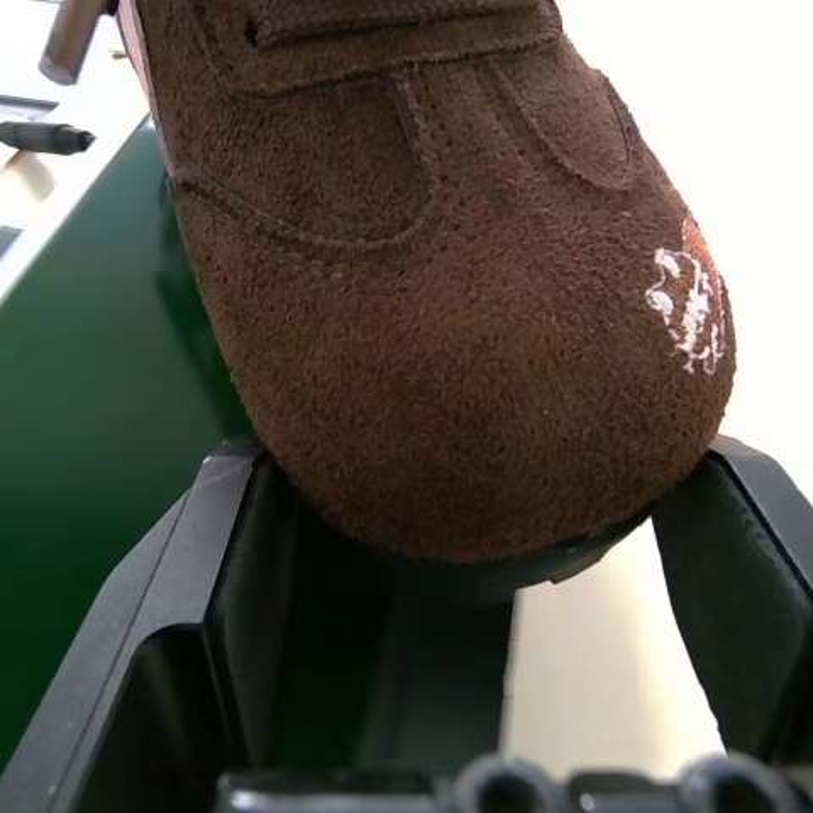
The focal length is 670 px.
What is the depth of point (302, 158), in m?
0.079
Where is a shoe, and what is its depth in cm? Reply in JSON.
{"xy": [466, 300], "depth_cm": 7.3}
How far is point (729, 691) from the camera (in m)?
0.074
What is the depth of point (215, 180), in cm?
8.0
